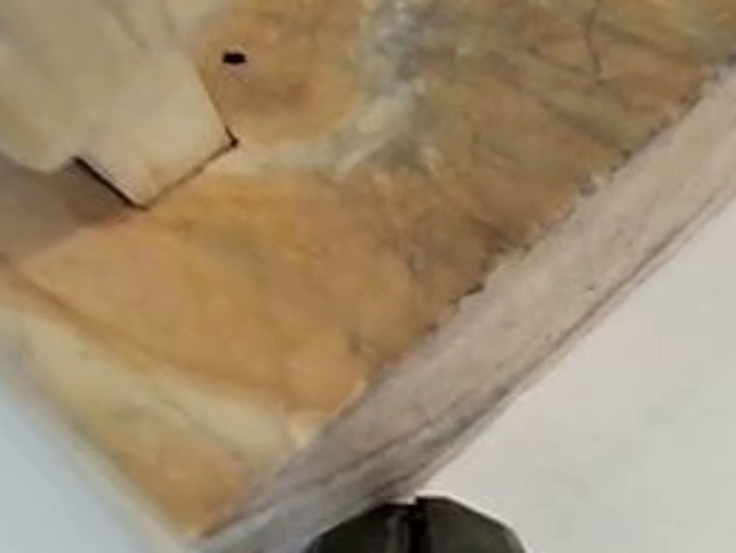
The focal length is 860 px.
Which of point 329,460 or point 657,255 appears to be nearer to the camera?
point 329,460

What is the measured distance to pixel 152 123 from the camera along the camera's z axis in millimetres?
98

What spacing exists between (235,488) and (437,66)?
60mm

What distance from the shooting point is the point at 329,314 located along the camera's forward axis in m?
0.09

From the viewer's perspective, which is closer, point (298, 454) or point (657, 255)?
point (298, 454)

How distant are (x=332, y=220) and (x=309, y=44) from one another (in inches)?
1.19

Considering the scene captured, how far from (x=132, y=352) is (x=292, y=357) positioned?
0.02 metres

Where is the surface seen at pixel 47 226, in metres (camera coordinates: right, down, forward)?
(-0.036, -0.005, 0.103)

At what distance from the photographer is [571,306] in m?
0.11

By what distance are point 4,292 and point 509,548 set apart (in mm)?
61

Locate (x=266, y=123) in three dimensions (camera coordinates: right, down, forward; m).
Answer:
(-0.012, -0.018, 0.110)

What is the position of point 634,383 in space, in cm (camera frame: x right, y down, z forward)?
(3.5, 1.4, 11.1)

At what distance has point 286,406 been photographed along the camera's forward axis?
85mm

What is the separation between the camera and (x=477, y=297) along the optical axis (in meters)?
0.09

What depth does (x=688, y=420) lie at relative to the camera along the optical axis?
106 mm

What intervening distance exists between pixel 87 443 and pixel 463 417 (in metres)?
0.04

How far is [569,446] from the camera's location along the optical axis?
4.18 inches

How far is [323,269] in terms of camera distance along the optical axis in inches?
3.75

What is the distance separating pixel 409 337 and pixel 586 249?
2.8 centimetres

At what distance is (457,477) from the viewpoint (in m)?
0.10
